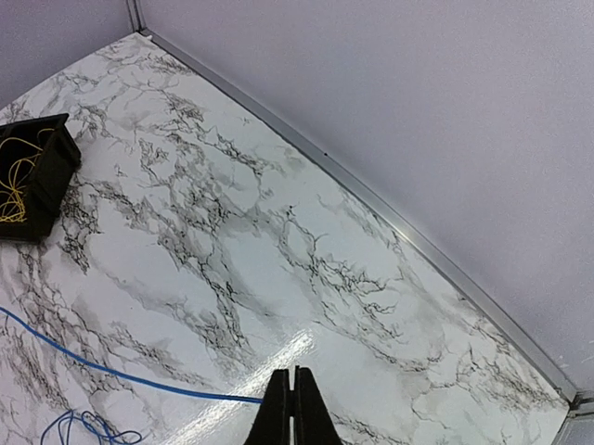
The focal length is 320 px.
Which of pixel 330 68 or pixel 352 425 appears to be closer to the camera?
pixel 352 425

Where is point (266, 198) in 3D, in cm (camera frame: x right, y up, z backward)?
(-2.7, 2.6, -39.2)

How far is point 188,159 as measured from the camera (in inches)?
16.56

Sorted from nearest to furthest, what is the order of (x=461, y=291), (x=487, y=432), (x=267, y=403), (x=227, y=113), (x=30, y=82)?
1. (x=267, y=403)
2. (x=487, y=432)
3. (x=461, y=291)
4. (x=227, y=113)
5. (x=30, y=82)

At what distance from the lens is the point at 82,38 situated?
595mm

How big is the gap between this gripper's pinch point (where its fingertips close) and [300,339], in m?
0.223

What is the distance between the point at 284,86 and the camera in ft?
1.390

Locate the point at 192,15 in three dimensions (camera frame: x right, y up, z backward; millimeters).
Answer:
(-174, 368, -477)

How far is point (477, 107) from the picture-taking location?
0.234 meters

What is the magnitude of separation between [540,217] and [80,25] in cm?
94.5

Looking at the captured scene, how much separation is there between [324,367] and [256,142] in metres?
0.307

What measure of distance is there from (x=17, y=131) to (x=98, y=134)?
0.462 feet

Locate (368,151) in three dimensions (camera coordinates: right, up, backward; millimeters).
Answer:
(98, 84, -379)

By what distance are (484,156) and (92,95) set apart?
0.637 meters

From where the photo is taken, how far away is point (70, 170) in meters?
0.389

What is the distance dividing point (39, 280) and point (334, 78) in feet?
1.444

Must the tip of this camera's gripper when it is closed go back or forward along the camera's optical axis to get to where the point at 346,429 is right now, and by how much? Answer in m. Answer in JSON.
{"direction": "forward", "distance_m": 0.165}

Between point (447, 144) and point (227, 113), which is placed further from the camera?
point (227, 113)

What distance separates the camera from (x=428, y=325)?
0.316 metres

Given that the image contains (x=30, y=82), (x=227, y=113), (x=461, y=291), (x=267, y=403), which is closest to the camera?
(x=267, y=403)

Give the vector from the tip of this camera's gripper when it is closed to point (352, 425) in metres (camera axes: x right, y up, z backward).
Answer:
(0.060, -0.146, -0.168)

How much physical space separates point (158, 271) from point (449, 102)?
34.5 cm

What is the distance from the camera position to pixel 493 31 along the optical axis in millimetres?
182

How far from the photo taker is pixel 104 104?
48.5 centimetres

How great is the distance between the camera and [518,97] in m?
0.198

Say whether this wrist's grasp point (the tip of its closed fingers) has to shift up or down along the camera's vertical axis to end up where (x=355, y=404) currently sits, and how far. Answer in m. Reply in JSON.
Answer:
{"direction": "down", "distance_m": 0.128}
